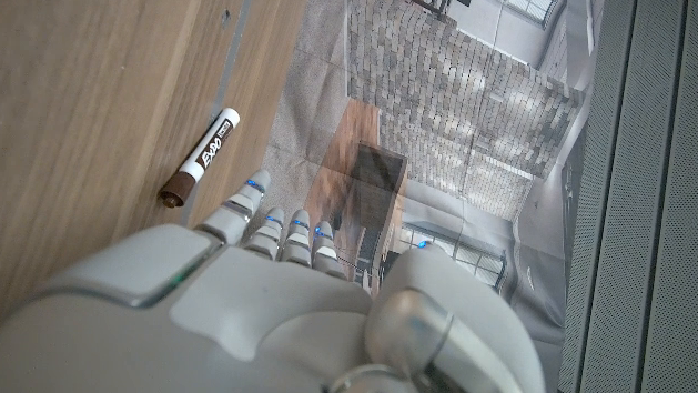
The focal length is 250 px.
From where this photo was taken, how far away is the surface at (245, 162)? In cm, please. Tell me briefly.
The camera is separated from the surface at (245, 162) by 39.4cm.

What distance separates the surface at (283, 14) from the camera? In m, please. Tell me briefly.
The range from the camera to the surface at (283, 14) is 0.401m.

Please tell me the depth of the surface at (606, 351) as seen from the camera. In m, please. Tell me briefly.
From where the picture was taken, the surface at (606, 351) is about 1.090m away.

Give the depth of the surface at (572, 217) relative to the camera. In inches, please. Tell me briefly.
The estimated depth of the surface at (572, 217) from the camera is 26.7in.

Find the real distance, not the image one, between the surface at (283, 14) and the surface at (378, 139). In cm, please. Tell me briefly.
The distance of the surface at (283, 14) from the surface at (378, 139) is about 29.1cm.

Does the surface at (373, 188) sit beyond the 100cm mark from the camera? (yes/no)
no

